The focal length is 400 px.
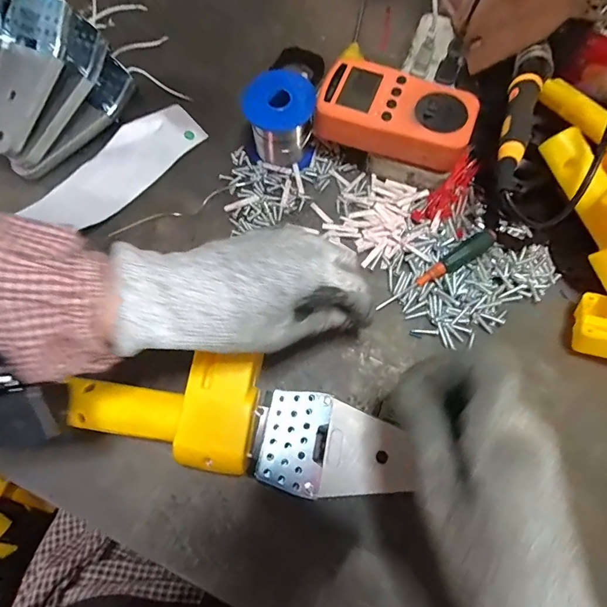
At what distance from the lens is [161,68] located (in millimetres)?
410

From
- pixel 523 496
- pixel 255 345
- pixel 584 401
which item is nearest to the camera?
pixel 523 496

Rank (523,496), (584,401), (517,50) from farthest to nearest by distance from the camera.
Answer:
(517,50), (584,401), (523,496)

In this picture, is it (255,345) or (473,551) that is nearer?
(473,551)

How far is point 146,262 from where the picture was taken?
211 millimetres

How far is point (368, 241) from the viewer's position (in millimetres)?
359

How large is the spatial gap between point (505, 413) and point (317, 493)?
152mm

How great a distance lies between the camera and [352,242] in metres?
0.362

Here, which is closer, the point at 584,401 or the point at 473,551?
the point at 473,551

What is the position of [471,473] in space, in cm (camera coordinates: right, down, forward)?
(7.2, 7.2, 17.1)

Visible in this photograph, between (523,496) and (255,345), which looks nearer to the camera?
(523,496)

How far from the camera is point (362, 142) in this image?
1.121 feet

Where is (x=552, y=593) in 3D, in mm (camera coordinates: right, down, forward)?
(99, 115, 159)

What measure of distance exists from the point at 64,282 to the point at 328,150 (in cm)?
27.6

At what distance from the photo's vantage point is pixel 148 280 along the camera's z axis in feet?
0.674

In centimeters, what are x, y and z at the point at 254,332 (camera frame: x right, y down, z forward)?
(-2.7, 1.6, 22.3)

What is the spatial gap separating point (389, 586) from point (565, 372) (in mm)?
211

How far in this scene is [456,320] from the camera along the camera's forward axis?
13.20 inches

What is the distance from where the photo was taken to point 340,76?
339 mm

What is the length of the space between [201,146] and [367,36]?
0.224 metres

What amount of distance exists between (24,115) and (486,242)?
40.7cm

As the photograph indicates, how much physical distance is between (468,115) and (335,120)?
10.7 centimetres

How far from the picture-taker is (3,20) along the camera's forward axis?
1.132 feet
